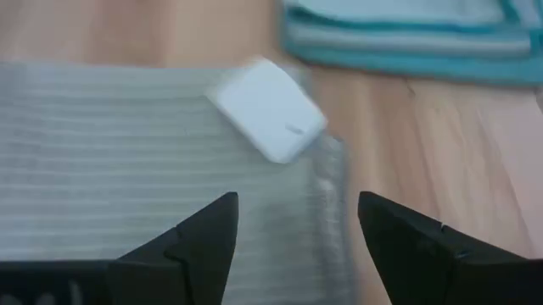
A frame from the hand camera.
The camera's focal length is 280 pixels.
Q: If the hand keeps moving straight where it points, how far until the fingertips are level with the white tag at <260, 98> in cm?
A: 4.9 cm
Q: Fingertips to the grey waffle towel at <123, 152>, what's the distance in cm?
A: 10.3 cm
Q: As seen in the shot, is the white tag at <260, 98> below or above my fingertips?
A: Above
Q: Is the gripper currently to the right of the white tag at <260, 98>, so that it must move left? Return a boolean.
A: True
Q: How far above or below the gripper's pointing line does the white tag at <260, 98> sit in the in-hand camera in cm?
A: Up: 3.2 cm
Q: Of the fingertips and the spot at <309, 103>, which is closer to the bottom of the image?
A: The fingertips
